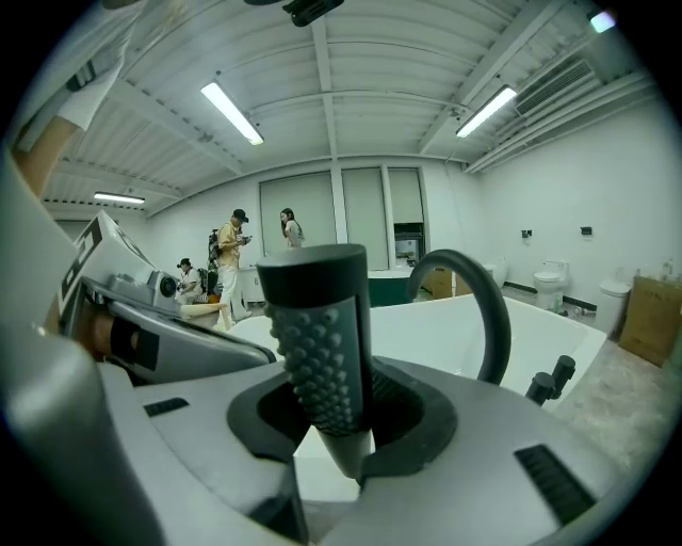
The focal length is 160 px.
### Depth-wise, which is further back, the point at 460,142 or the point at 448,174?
The point at 448,174.

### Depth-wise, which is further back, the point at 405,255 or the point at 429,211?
The point at 405,255.

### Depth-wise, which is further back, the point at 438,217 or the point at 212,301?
The point at 438,217.

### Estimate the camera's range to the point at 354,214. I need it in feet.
Approximately 10.1 feet.

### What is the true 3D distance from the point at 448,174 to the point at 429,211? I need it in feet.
Approximately 3.3 feet.

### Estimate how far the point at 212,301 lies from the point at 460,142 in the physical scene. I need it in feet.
Approximately 18.3 feet.

